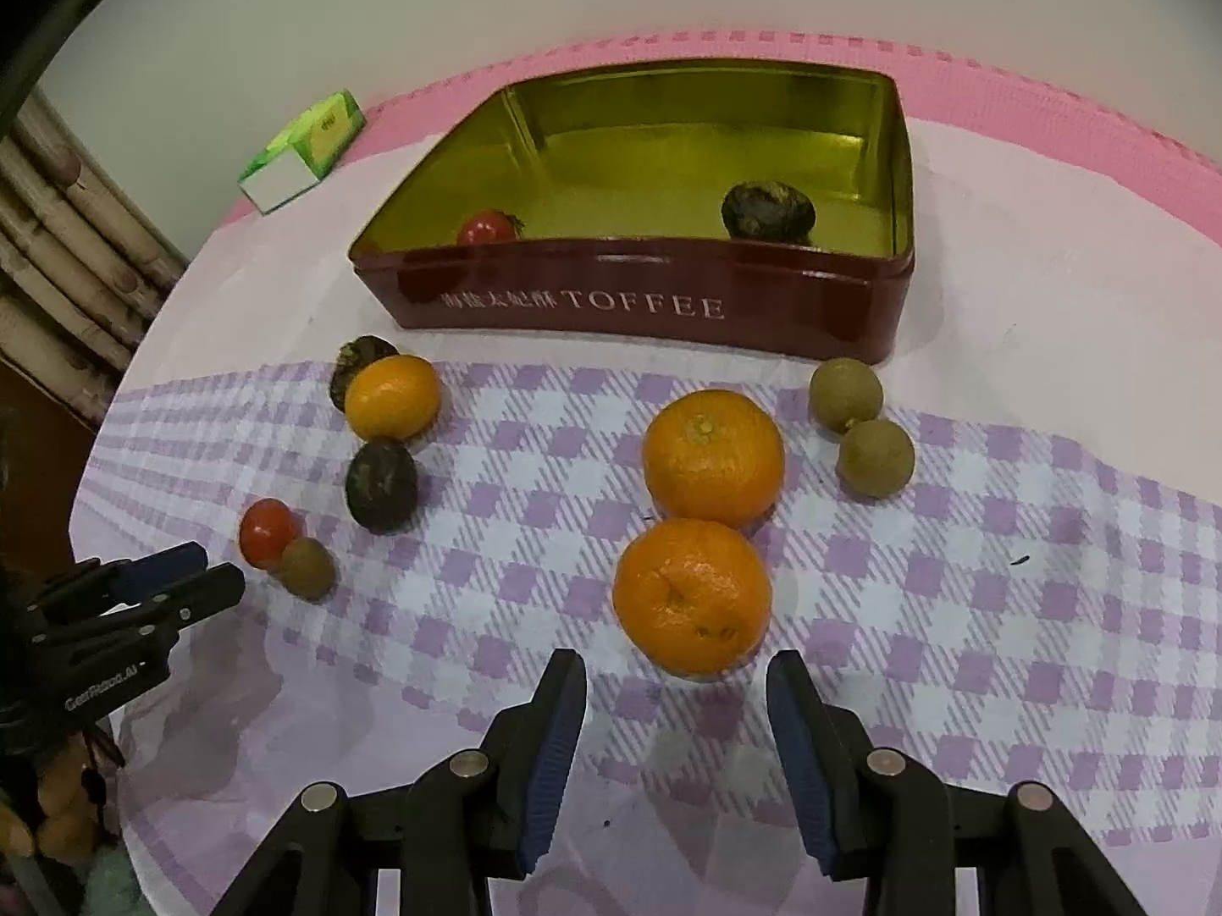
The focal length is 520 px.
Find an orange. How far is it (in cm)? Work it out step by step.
Pixel: (693, 588)
Opposite edges: (649, 530), (737, 661)
Size in pixels = √((737 - 649)² + (661 - 530)²) = 158 px
Actual size ≈ 4.1 cm
Distance = focal length · actual size / size in pixels = 520 · 4.1 / 158 = 13.5 cm
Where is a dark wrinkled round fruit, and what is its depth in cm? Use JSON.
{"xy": [383, 477], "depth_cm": 16.7}
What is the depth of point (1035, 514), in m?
0.146
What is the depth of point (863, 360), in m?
0.172
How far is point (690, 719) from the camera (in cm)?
14.6
